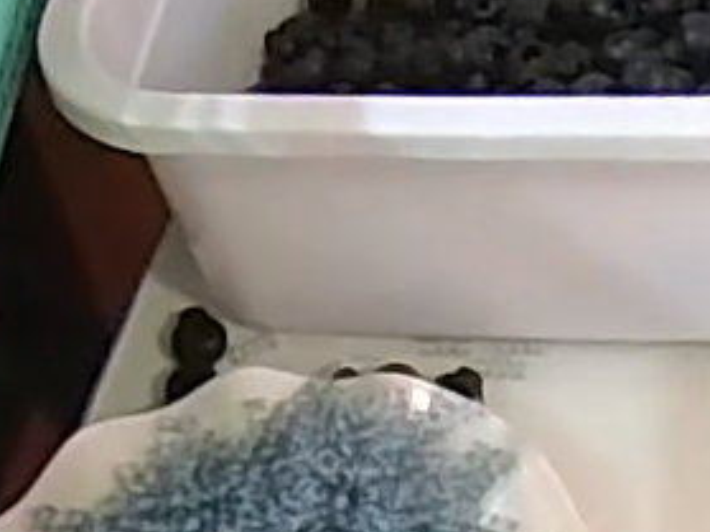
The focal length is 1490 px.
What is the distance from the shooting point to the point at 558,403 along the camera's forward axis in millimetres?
467

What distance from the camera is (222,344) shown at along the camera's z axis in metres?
0.491

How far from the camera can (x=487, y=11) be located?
1.782 feet

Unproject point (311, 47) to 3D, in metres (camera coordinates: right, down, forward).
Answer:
(-0.016, -0.080, 0.550)

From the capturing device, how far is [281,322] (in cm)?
49.0

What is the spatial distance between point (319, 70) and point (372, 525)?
0.618 feet

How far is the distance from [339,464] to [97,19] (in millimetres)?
145

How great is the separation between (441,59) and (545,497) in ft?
0.541

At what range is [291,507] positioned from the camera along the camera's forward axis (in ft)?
1.357

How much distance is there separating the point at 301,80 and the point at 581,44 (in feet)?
0.347

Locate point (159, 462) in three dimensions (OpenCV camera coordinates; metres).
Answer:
(-0.056, 0.057, 0.445)

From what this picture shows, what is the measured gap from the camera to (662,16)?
0.504 meters

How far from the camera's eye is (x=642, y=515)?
44.0 cm

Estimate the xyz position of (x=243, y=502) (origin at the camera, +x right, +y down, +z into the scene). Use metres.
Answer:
(-0.030, 0.064, 0.417)

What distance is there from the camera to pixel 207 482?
1.413ft

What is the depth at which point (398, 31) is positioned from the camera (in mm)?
546
